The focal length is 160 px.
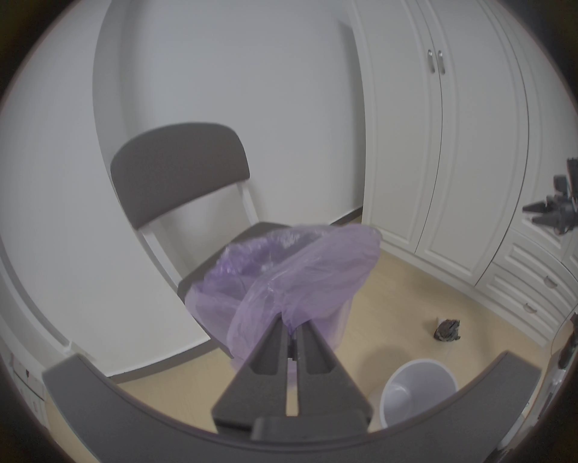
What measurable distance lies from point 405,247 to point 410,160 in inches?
19.52

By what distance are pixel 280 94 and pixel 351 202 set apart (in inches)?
36.86

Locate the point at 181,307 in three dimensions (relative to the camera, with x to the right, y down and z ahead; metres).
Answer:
(-0.353, 0.248, 0.420)

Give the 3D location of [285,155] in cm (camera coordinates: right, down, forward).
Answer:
(-1.5, -39.0, 74.5)

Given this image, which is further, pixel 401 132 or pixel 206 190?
pixel 401 132

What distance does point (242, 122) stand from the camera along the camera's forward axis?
567 mm

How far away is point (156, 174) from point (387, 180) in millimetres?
975

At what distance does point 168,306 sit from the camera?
39.3 centimetres

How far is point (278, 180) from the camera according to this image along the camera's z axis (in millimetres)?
779

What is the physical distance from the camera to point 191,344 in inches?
19.19

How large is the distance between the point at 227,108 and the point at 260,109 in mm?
152

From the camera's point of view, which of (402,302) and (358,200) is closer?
(402,302)

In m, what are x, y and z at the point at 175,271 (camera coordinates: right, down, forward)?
(-0.302, 0.105, 0.353)

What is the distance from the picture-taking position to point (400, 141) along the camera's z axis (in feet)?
1.919

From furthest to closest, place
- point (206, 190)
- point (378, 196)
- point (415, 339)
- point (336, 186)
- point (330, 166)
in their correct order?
point (336, 186), point (330, 166), point (378, 196), point (415, 339), point (206, 190)

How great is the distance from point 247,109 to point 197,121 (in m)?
0.216

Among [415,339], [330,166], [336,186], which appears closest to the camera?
[415,339]

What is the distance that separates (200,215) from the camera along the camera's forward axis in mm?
621

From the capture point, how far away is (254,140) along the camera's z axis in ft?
2.066

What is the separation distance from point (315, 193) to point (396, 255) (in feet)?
2.194

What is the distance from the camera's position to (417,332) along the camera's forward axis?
478 mm

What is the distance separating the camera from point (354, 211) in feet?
4.233

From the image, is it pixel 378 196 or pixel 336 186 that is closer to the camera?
pixel 378 196
